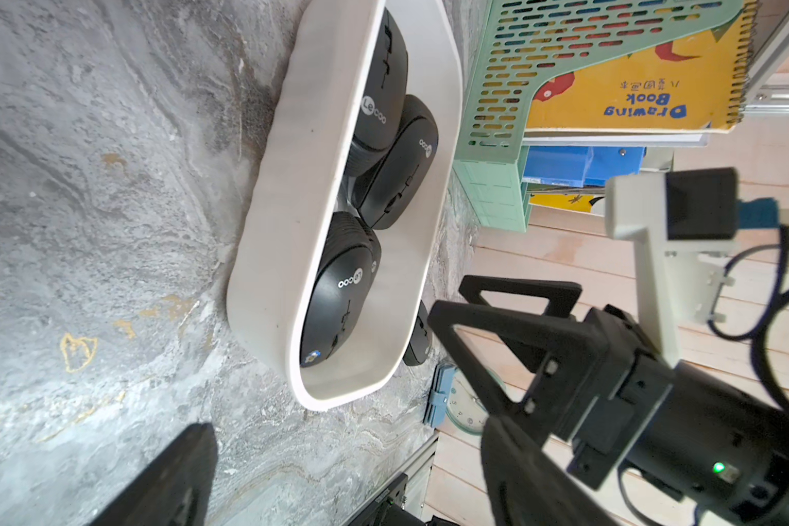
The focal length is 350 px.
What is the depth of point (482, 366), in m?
0.182
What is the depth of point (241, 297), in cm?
18.3
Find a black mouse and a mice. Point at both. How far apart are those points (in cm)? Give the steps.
Black mouse: at (379, 114), depth ≈ 19.2 cm
Mice: at (352, 249), depth ≈ 19.5 cm
Difference in the image plane ≈ 7.2 cm
Depth difference = 19.5 − 19.2 = 0.3 cm
Distance = √(difference in the image plane² + depth difference²) = √(7.2² + 0.3²) = 7.2 cm
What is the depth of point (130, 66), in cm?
14.0
